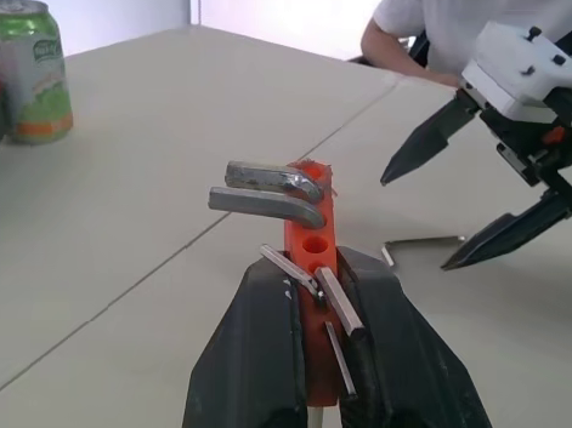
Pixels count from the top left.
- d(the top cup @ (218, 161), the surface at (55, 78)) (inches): No top cup visible.
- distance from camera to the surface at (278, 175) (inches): 3.4
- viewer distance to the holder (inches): 3.6
